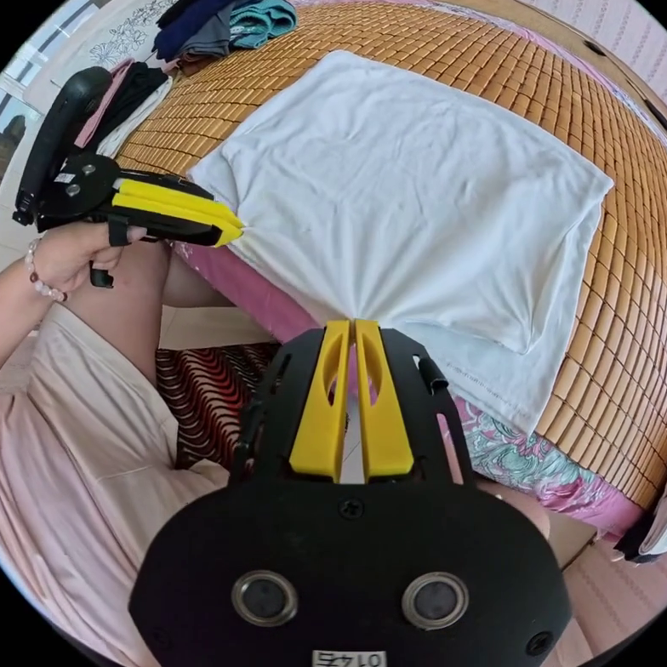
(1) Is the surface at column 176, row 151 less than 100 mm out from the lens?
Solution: nope
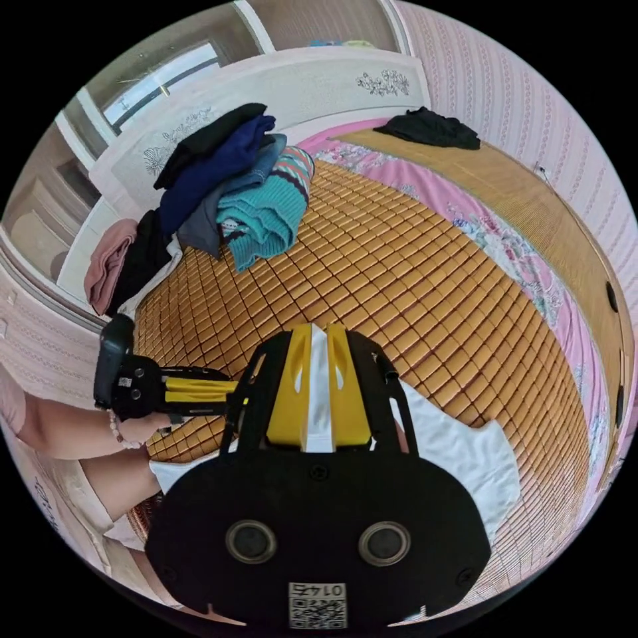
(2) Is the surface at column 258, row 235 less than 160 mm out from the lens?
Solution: nope
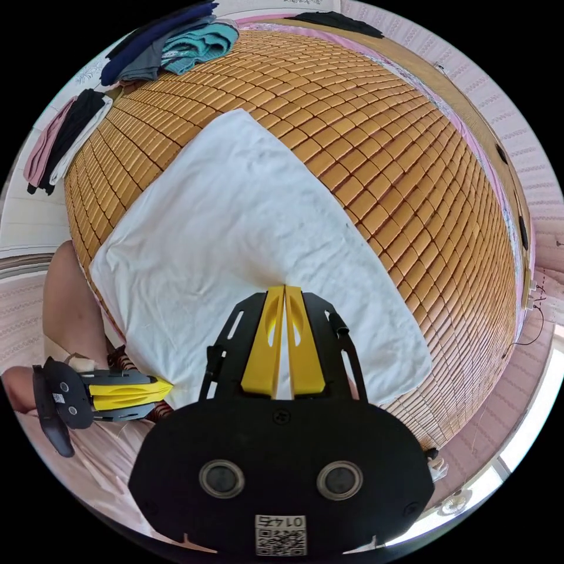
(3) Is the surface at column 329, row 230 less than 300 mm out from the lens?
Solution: yep
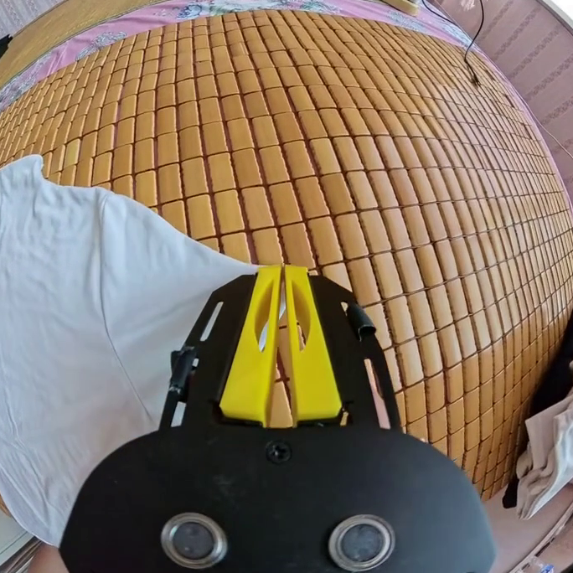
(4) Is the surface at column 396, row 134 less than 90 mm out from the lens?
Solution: nope
